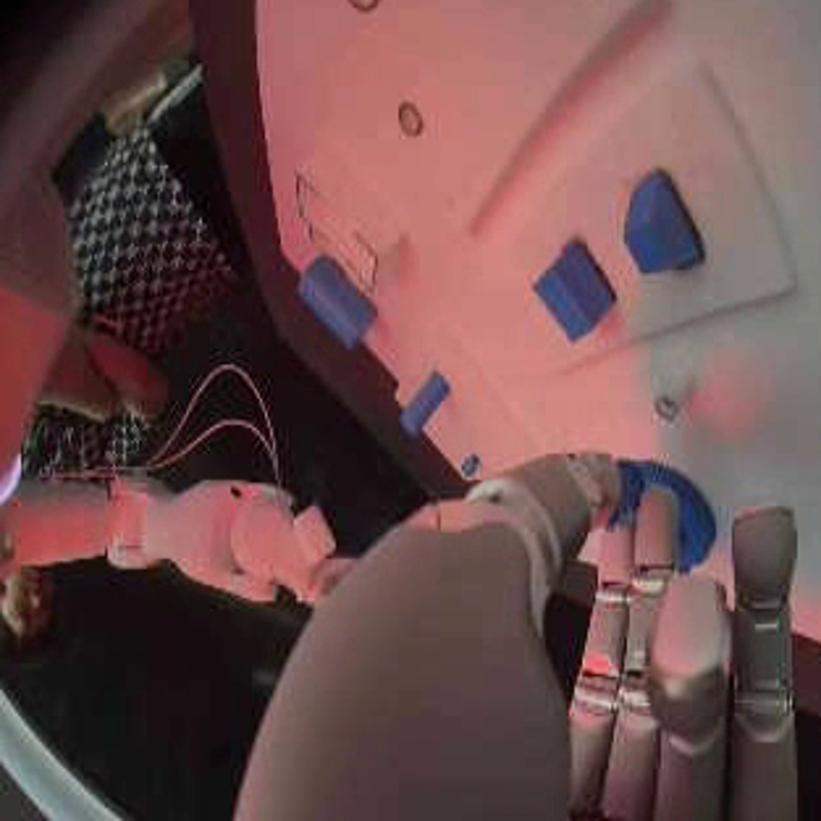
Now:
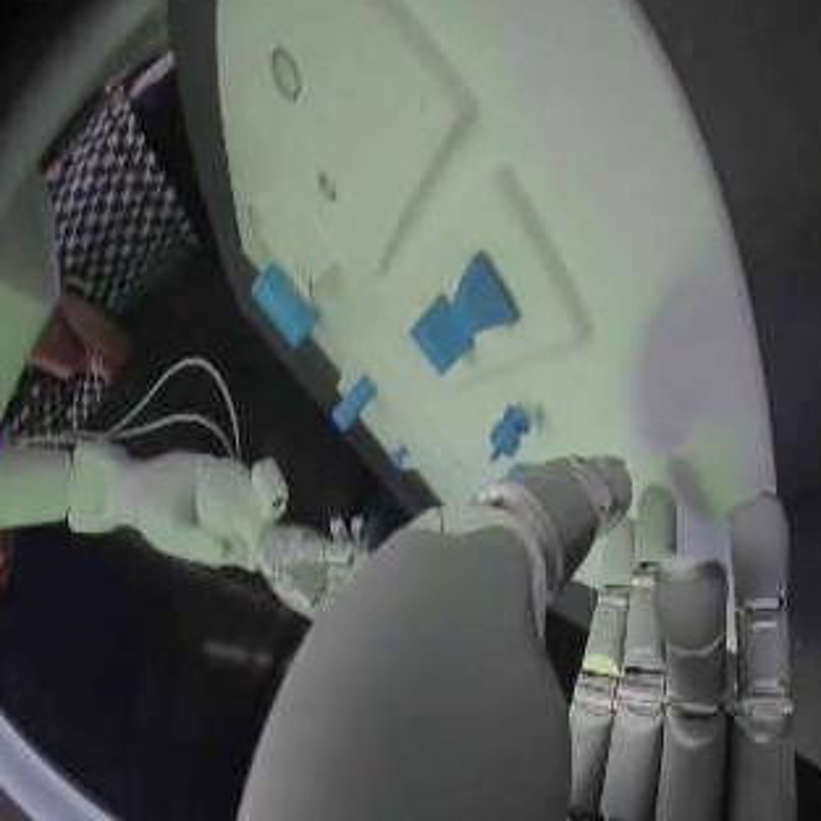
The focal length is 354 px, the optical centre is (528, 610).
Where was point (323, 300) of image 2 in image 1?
[384, 287]
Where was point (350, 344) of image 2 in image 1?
[417, 338]
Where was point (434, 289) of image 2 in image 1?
[560, 238]
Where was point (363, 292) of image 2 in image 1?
[443, 264]
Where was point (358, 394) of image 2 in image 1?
[424, 398]
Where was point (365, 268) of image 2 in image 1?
[453, 227]
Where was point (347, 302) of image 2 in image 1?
[417, 285]
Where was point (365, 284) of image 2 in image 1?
[448, 251]
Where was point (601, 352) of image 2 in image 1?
[804, 312]
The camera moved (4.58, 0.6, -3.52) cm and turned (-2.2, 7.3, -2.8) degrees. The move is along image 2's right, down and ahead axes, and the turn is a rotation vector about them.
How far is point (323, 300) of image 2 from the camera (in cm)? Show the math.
In image 1: (384, 287)
Lens distortion: too large to triangulate
Depth ~ 20.5 cm
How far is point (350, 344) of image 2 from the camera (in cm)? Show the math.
In image 1: (417, 338)
Lens distortion: too large to triangulate
Depth ~ 23.8 cm
